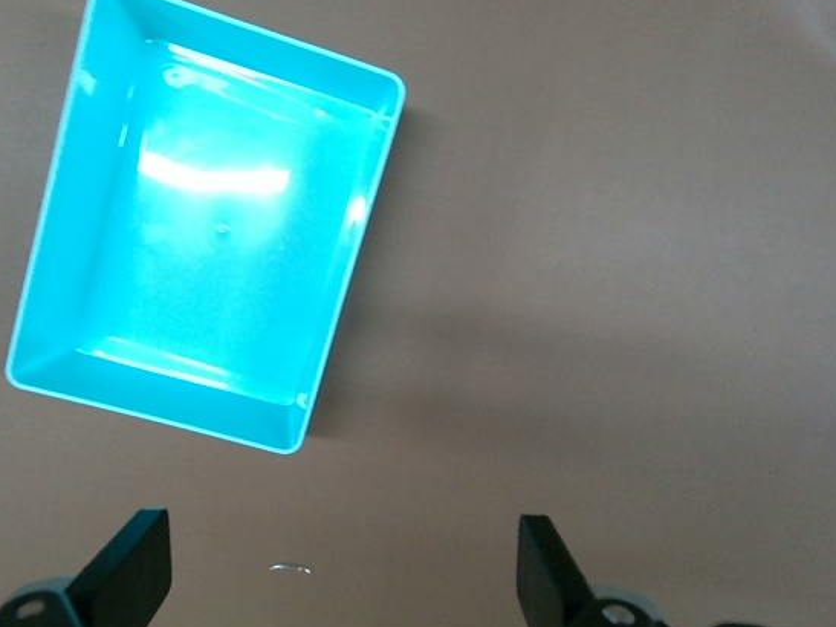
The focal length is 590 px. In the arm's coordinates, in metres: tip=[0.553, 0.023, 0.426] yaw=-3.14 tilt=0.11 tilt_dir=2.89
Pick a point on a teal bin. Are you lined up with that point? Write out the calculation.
Teal bin: pixel (75, 196)
Spot straight below the gripper: (328, 354)
Error right in the picture ≈ -0.205 m
Error up in the picture ≈ 0.134 m
Picture right, in the arm's axes = (cos(yaw), sin(yaw)) = (cos(-3.14), sin(-3.14)) = (-1.000, -0.002)
Picture up, in the arm's axes = (-sin(yaw), cos(yaw)) = (0.002, -1.000)
Move = error right × picture right + error up × picture up = -0.205 × (-1.000, -0.002) + 0.134 × (0.002, -1.000) = (0.205, -0.134) m
New position = tip + move = (0.553, 0.023) + (0.205, -0.134) = (0.758, -0.111) m
Distance to move = √(0.205² + (-0.134)²) = 0.245 m
Lined up (within 0.02 m)? 0.245 ≥ 0.02, so no
